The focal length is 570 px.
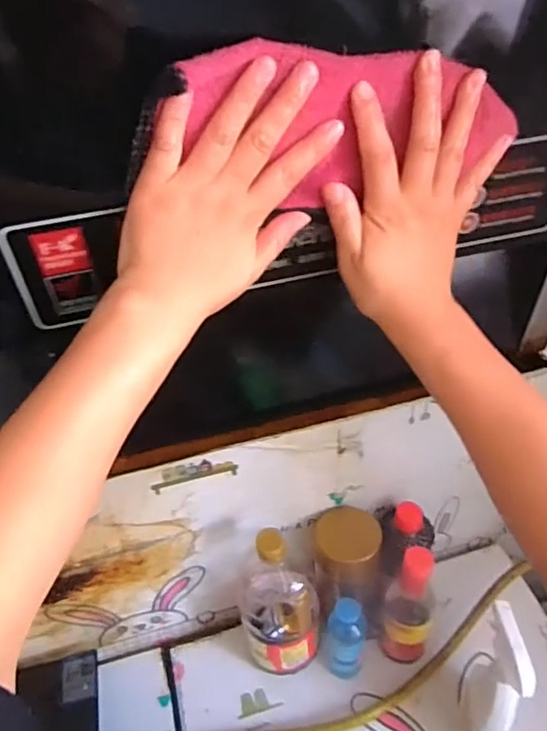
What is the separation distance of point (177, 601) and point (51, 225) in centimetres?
63.5

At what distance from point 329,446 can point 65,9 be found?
572 mm

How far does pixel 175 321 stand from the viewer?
0.337 m

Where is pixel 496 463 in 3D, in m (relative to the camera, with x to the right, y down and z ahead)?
(0.137, 0.060, 0.350)

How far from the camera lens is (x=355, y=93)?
0.334 meters

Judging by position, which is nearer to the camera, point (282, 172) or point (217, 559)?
point (282, 172)

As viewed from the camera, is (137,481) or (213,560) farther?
(213,560)

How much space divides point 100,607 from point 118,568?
10.9cm

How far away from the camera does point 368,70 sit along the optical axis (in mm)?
331

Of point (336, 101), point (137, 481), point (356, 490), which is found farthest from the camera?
point (356, 490)

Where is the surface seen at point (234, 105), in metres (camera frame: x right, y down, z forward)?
(-0.021, -0.142, 0.315)

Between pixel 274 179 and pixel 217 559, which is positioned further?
pixel 217 559

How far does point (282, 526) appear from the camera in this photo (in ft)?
2.502

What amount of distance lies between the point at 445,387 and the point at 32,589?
0.864 feet

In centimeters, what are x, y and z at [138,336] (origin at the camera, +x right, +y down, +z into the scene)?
(-7.6, -1.6, 32.1)

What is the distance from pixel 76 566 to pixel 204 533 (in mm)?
160

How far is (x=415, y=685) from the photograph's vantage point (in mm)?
785

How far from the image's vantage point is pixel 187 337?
1.137ft

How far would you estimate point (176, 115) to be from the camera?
1.024ft

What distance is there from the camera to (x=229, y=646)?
2.820 feet

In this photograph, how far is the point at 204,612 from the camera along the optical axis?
855 millimetres

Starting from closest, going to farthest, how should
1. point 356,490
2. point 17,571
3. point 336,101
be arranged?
point 17,571 < point 336,101 < point 356,490

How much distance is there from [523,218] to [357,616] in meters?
0.528
